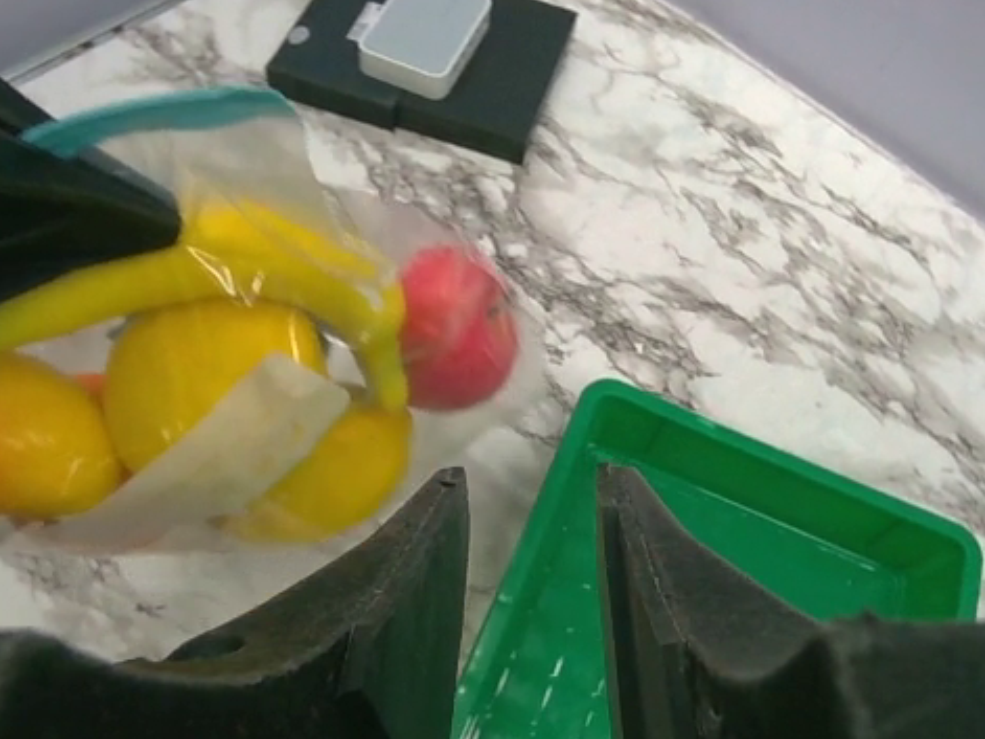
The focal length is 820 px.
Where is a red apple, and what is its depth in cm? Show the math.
Position in the image: (463, 344)
Edges: (460, 245), (460, 409)
Size in the image = 409 − 245 = 164 px
Physical size ≈ 6.5 cm
Depth = focal length × physical size ÷ size in the image = 820 × 6.5 ÷ 164 = 32.5 cm
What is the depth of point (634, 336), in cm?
57.0
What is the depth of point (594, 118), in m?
0.662
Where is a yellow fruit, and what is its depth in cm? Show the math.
Position in the image: (178, 359)
Edges: (104, 410), (293, 310)
Size in the image = √((293 − 104)² + (410 − 310)²) = 214 px
Physical size ≈ 6.7 cm
Depth = focal length × physical size ÷ size in the image = 820 × 6.7 ÷ 214 = 25.7 cm
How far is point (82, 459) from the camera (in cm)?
25.7
